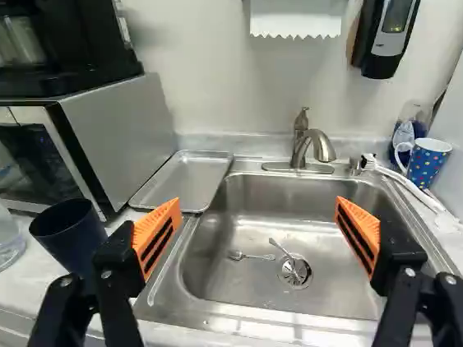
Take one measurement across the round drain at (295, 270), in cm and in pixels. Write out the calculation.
True span ≈ 9.3 cm
Opposite edges: (287, 284), (303, 259)
Span in the image = √((303 - 287)² + (284 - 259)²) = 30 px
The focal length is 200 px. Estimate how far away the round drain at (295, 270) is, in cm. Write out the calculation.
Depth = focal length · true span / span in the image = 200 · 9.3 / 30 = 62.0 cm
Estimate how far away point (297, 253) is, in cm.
66.4
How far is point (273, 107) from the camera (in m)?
0.728
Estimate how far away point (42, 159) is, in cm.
39.8
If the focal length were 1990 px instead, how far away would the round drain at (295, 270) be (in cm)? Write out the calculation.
Depth = focal length · true span / span in the image = 1990 · 9.3 / 30 = 616.9 cm
